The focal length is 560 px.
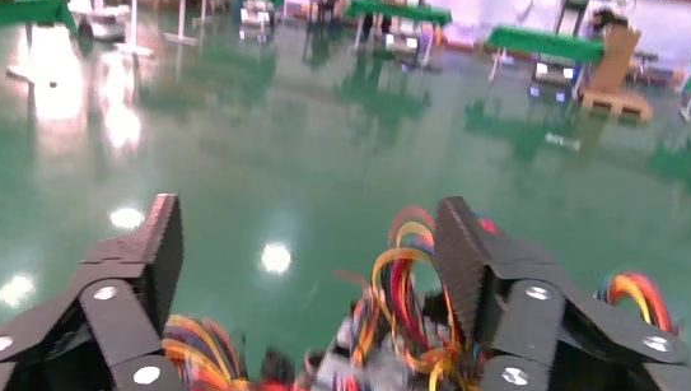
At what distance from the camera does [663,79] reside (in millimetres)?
7494

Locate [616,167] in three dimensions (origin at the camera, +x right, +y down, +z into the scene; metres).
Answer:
(2.037, -0.214, 4.504)

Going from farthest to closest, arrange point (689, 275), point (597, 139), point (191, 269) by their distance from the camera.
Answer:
1. point (597, 139)
2. point (689, 275)
3. point (191, 269)

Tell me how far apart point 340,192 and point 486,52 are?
5.125m

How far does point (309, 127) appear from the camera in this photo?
4.176m

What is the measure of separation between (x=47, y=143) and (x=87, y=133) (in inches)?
11.30

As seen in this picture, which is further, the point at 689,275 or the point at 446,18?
the point at 446,18

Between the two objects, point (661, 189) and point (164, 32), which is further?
point (164, 32)

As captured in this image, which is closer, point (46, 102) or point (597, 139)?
point (46, 102)

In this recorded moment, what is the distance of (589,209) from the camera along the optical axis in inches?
146.27

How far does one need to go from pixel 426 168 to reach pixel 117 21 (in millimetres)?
4301

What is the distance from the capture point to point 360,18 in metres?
7.679

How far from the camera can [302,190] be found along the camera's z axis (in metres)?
3.203

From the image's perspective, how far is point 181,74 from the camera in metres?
4.899

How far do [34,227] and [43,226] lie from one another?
0.039 m

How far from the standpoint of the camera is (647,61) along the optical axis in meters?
7.455

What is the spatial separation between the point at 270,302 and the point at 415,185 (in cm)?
157.6

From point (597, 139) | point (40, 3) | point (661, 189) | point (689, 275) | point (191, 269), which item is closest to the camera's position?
point (191, 269)

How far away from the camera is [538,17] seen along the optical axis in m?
7.398

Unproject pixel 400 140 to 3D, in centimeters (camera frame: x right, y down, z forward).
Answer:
(38.9, -40.7, 421.6)

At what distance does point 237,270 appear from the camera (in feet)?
7.839

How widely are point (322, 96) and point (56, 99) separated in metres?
2.215

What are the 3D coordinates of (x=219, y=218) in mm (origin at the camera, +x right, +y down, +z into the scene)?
(-644, 116, 2762)
